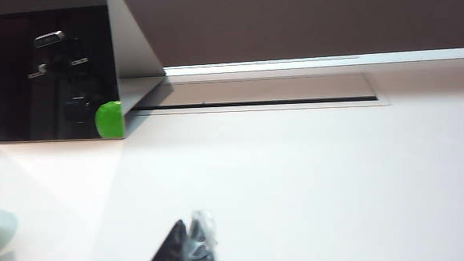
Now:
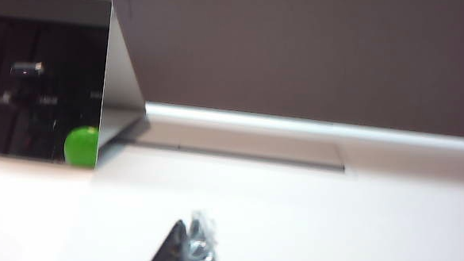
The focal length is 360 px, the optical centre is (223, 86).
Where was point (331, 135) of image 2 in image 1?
[358, 66]
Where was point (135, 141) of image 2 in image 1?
[159, 106]
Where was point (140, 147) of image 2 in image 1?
[165, 111]
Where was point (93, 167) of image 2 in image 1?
[123, 138]
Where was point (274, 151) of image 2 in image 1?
[300, 92]
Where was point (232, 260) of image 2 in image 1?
[270, 205]
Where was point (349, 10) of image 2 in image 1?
out of view
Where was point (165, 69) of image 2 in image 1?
[175, 28]
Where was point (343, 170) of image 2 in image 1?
[375, 99]
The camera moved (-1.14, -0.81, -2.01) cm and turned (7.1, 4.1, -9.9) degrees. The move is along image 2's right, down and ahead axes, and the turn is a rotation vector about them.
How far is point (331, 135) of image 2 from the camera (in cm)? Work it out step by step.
In image 1: (358, 66)
Lens distortion: small
Without the rotation = (358, 66) rotated by (-7.1, -4.1, 9.9) degrees = (328, 131)
Parallax in y = 131 - 135 = -4 px, too small to triangulate
Depth by eye ≈ 66.1 cm
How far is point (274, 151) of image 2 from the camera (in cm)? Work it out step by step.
In image 1: (300, 92)
Lens distortion: small
Without the rotation = (300, 92) rotated by (-7.1, -4.1, 9.9) degrees = (268, 147)
Parallax in x = 268 - 274 = -6 px, too small to triangulate
Depth by eye ≈ 58.1 cm
